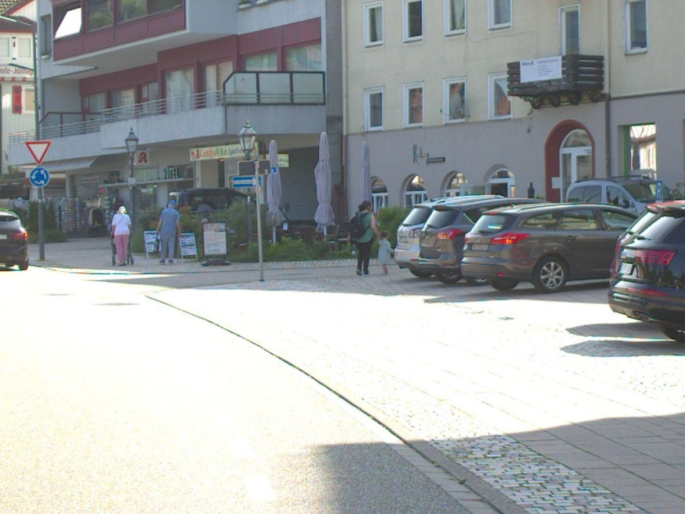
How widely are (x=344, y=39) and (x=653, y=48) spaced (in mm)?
17306

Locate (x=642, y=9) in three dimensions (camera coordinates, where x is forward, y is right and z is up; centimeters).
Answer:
(5799, 858, 704)

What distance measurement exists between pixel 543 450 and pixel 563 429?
3.93 feet

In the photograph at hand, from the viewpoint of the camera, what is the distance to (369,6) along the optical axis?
7054cm

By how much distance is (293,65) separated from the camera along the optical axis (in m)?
77.1

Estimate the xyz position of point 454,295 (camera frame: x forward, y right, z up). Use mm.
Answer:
(34715, 1929, -662)

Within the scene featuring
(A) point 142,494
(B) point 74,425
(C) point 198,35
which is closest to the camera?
(A) point 142,494

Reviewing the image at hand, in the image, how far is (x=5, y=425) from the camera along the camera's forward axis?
597 inches

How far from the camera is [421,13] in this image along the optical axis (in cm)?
6777

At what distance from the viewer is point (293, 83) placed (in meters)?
71.7

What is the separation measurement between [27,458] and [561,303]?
1973cm

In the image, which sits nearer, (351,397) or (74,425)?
(74,425)

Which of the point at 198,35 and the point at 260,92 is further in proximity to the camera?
the point at 198,35

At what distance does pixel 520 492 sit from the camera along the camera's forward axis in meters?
11.5

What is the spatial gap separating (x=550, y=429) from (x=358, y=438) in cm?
142

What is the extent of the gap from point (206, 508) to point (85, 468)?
6.27ft

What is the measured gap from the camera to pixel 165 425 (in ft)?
50.3

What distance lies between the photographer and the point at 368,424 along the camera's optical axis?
15554 millimetres

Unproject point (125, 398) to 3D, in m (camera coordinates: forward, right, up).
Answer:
(17.42, -1.87, -1.21)

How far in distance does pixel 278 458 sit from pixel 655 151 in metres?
56.7

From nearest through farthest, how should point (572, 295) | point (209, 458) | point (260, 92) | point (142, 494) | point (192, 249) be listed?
point (142, 494) → point (209, 458) → point (572, 295) → point (192, 249) → point (260, 92)

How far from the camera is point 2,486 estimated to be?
1182 cm

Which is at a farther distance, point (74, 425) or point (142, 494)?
point (74, 425)
